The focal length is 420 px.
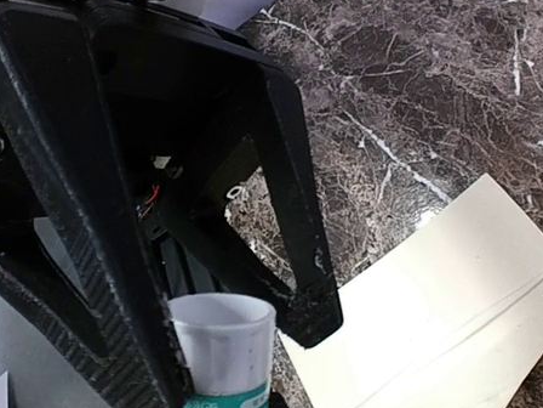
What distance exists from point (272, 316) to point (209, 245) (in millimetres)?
54

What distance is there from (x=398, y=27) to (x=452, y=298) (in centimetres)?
30.1

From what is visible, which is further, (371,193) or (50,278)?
(371,193)

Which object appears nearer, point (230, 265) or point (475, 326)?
point (230, 265)

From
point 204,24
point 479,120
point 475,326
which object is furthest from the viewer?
point 479,120

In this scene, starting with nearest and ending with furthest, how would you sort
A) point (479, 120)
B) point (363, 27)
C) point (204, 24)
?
point (204, 24), point (479, 120), point (363, 27)

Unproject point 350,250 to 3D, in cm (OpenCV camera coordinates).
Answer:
(6.8, 3.9, 34.8)

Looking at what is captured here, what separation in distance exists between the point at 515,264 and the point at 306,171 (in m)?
0.243

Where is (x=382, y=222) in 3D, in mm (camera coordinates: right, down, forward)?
(94, 16, 345)

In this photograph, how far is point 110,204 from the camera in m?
0.065

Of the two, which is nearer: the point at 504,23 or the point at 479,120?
the point at 479,120

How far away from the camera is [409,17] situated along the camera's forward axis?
0.427 metres

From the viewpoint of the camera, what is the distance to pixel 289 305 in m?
0.108

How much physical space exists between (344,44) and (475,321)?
0.331m

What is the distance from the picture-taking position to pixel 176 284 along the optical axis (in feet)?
1.372

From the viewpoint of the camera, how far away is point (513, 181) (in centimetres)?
30.1

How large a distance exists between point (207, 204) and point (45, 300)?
0.222ft

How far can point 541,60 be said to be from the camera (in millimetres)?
326

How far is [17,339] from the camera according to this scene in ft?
1.673

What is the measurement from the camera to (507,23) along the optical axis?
0.360 metres

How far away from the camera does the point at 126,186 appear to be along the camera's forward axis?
0.068 m

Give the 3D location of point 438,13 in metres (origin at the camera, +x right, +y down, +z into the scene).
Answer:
(0.192, -0.208, 0.409)

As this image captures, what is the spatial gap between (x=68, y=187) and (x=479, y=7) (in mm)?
468
